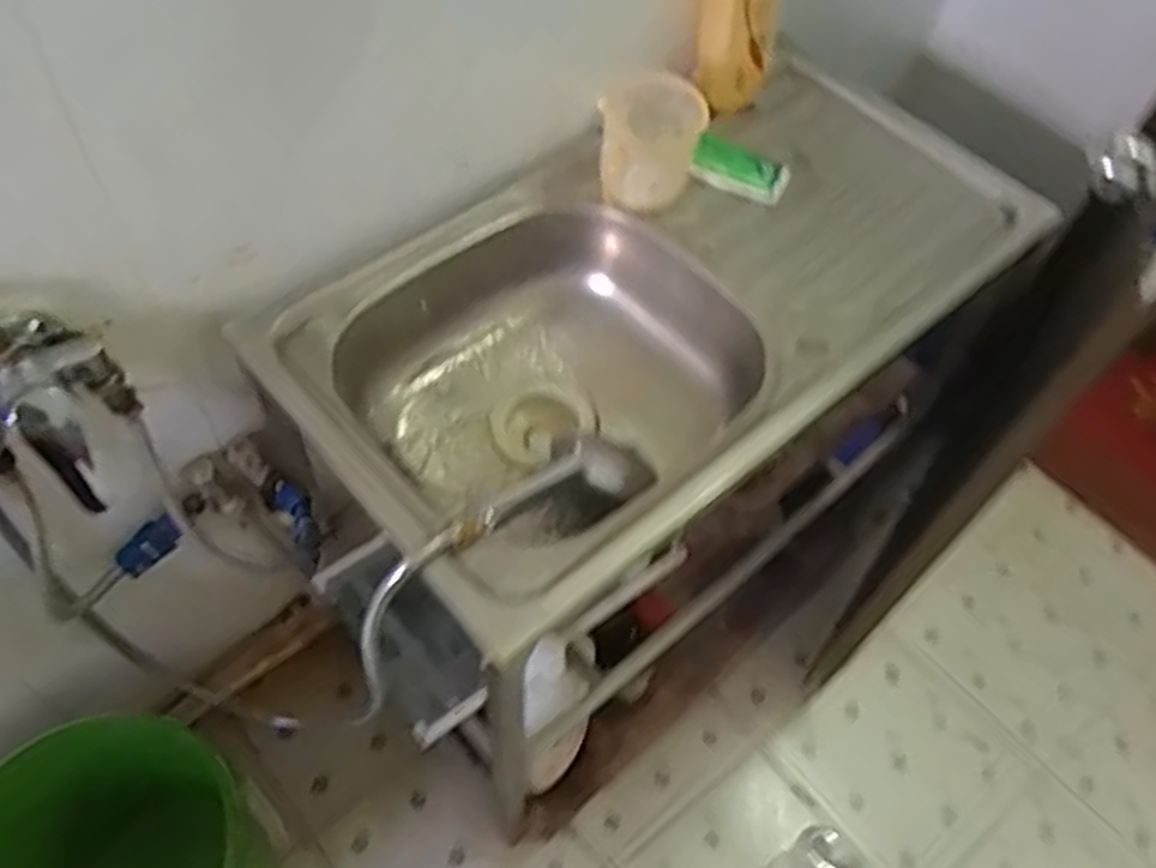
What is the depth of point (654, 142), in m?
0.841
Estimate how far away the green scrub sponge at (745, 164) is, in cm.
92.1
